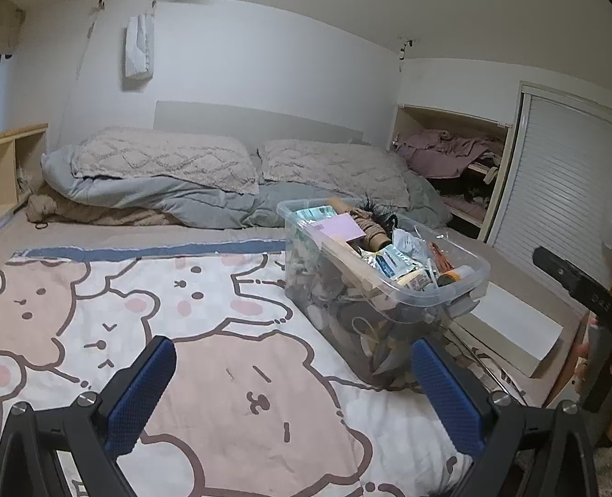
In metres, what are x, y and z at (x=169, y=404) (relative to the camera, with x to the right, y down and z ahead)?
(-0.177, 0.204, 0.299)

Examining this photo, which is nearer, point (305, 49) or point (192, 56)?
point (192, 56)

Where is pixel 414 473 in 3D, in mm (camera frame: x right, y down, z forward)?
(140, 277, 251)

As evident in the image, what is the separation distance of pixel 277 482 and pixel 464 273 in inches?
15.94

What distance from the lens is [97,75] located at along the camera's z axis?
0.825 meters

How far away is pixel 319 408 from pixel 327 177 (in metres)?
0.937

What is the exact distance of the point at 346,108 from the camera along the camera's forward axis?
1488mm

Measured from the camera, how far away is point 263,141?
1.345 meters

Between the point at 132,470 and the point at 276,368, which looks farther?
the point at 276,368

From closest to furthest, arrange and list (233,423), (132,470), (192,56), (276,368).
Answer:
(132,470), (233,423), (276,368), (192,56)

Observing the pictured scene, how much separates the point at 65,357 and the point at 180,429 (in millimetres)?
233

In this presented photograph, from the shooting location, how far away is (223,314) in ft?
1.642

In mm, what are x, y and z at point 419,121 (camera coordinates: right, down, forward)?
(777, -863, 1684)

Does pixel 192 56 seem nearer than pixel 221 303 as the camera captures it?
No

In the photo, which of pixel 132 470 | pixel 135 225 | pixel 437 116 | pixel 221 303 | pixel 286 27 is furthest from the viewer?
pixel 437 116

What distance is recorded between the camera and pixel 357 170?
120.2cm

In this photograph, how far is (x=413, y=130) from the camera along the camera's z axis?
1.696 metres

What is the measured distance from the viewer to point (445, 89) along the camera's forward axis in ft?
4.150

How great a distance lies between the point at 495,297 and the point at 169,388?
2.927 ft

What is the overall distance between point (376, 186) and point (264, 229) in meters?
0.551

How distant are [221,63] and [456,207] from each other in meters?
1.403

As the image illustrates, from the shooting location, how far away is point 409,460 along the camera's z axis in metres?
0.268

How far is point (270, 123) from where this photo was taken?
1324 millimetres
